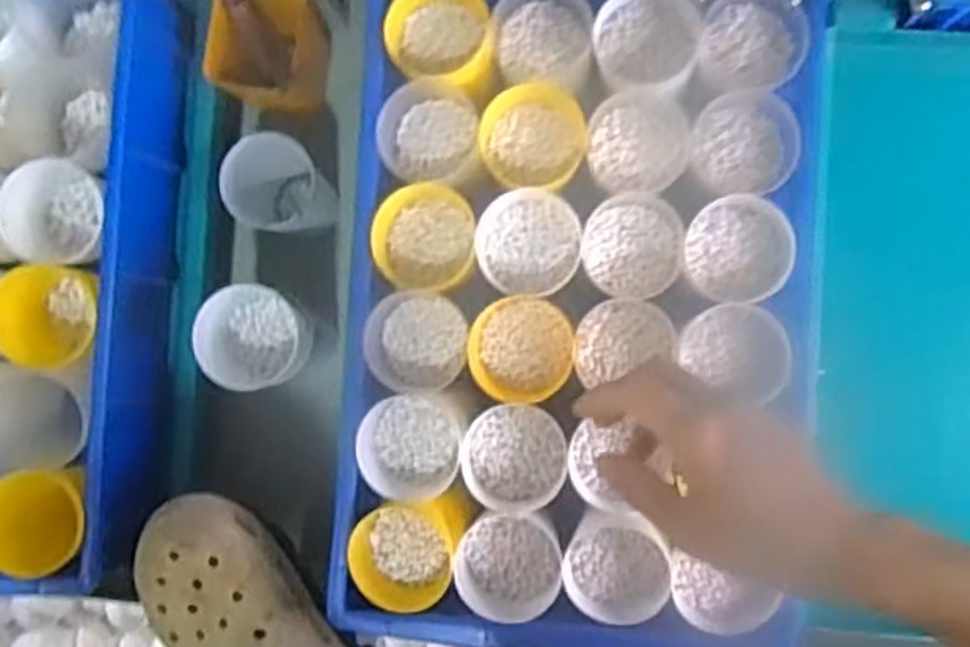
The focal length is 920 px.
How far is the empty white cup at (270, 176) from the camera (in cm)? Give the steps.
Opposite edges: (219, 194), (336, 194)
Real size ≈ 8.5 cm
Apparent size = 336 - 219 = 117 px
Distance = focal length × real size / apparent size = 920 × 8.5 / 117 = 66.8 cm
